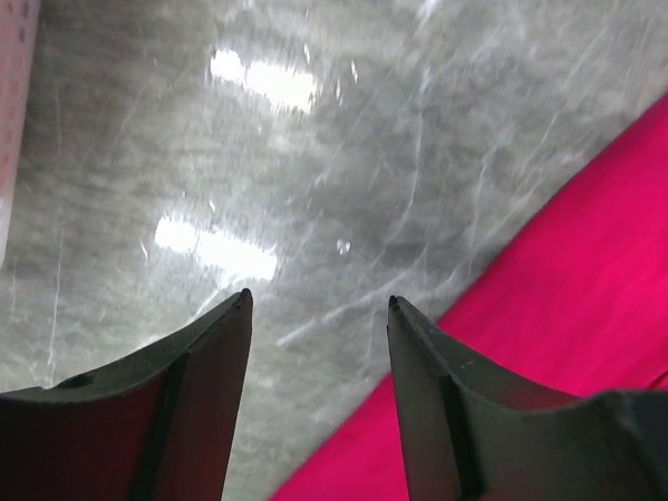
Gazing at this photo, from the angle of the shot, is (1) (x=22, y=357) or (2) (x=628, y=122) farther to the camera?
(1) (x=22, y=357)

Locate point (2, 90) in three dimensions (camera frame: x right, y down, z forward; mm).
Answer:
(-131, -63, 172)

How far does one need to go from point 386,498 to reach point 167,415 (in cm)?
23.8

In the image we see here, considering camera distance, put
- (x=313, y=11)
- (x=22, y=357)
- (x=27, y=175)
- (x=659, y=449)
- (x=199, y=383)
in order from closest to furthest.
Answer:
(x=659, y=449) < (x=199, y=383) < (x=313, y=11) < (x=27, y=175) < (x=22, y=357)

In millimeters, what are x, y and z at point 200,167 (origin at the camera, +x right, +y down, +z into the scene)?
(-65, -40, 213)

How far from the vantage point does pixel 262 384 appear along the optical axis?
0.818 feet

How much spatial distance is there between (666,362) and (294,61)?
252 millimetres

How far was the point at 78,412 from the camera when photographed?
5.2 centimetres

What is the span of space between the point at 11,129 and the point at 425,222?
19.3cm

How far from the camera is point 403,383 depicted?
0.12 m

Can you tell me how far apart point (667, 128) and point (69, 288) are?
0.31 metres

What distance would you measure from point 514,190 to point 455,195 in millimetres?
29

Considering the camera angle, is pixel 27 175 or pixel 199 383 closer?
pixel 199 383

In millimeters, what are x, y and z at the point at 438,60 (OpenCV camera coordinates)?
(48, -86, 197)

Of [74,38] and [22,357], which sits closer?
[74,38]

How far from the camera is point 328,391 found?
0.820ft

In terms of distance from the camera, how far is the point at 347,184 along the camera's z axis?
21.5cm

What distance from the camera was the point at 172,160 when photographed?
21.2cm

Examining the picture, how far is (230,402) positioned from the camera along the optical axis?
12.2 centimetres

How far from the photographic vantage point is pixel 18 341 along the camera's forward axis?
0.24 m

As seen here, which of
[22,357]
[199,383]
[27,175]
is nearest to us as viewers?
[199,383]

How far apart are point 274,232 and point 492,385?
16.1cm

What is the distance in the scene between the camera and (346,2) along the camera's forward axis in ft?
0.63
